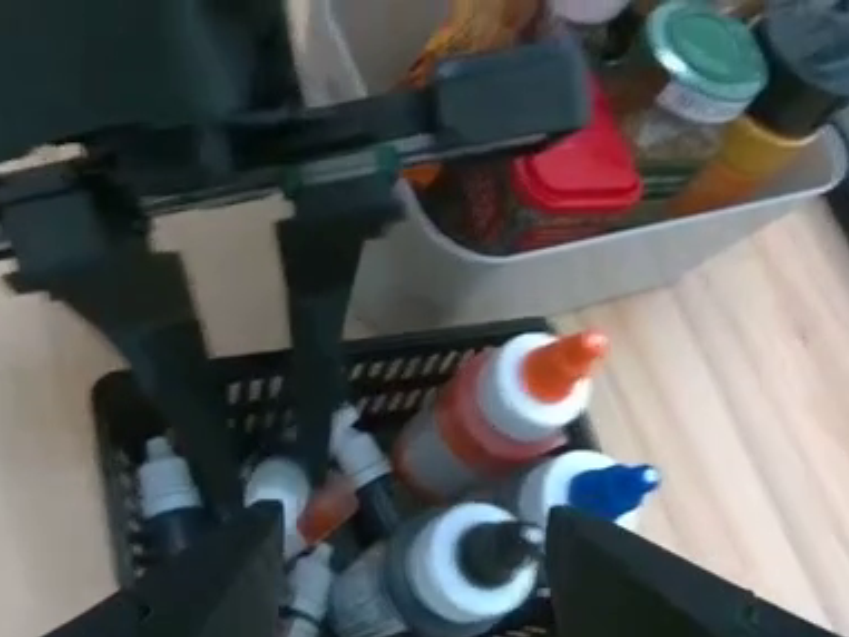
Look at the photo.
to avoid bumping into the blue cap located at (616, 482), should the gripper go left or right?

Left

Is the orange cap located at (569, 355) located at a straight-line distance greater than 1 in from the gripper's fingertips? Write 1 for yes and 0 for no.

1

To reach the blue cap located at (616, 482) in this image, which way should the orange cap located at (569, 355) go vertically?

Down

